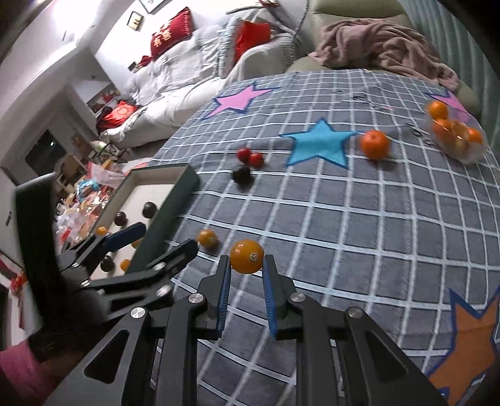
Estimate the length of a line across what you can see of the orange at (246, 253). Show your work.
Actual size ≈ 2.2 cm
Edge pixels: (243, 273), (249, 239)
Size in pixels = √((249 − 243)² + (273 − 239)²) = 35 px
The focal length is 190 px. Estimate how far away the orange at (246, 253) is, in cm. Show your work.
Depth = focal length × actual size ÷ size in pixels = 190 × 2.2 ÷ 35 = 11.9 cm
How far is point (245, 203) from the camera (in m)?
0.24
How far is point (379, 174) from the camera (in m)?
0.18
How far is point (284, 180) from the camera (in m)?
0.23
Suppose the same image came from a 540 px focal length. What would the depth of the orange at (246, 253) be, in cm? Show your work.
Depth = focal length × actual size ÷ size in pixels = 540 × 2.2 ÷ 35 = 33.9 cm
